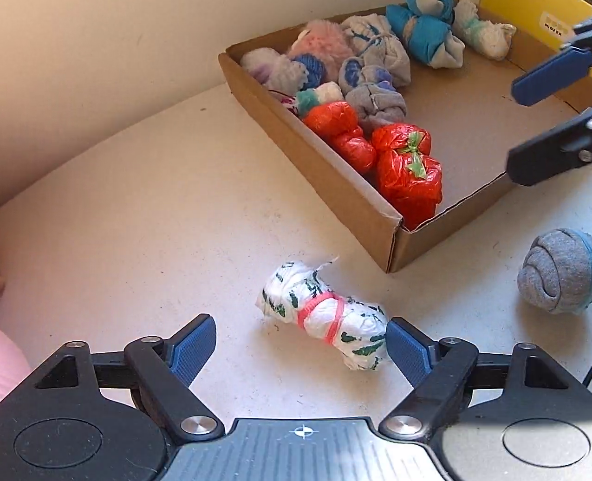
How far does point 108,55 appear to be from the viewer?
0.253 metres

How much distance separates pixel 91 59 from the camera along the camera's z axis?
0.246 metres

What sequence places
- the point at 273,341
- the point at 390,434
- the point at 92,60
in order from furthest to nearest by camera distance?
1. the point at 92,60
2. the point at 273,341
3. the point at 390,434

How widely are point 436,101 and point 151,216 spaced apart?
0.259 meters

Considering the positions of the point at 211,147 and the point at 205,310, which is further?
the point at 211,147

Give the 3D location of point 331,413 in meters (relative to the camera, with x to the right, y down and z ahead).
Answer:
(0.018, 0.089, 0.161)

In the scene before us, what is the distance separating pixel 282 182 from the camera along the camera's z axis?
0.242m

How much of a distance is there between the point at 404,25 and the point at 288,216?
0.799ft

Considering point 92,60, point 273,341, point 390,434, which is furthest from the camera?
point 92,60

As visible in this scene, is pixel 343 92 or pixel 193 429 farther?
pixel 343 92

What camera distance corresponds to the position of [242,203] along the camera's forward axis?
23.6cm

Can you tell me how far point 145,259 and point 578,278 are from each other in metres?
0.268

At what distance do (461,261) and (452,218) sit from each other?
0.102ft

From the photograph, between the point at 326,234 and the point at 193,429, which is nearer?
the point at 193,429

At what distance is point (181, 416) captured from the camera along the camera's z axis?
0.062m

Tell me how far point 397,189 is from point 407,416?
6.06 inches

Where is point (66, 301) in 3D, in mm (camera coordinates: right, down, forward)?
(-165, 44, 206)

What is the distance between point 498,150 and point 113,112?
1.181ft

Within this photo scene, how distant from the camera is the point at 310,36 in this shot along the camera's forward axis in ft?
0.876

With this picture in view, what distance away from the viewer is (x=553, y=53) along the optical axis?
261 mm

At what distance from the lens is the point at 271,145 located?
10.34 inches

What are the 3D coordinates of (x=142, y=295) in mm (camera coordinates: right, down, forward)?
(-99, 36, 205)

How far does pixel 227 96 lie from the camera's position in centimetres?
30.7
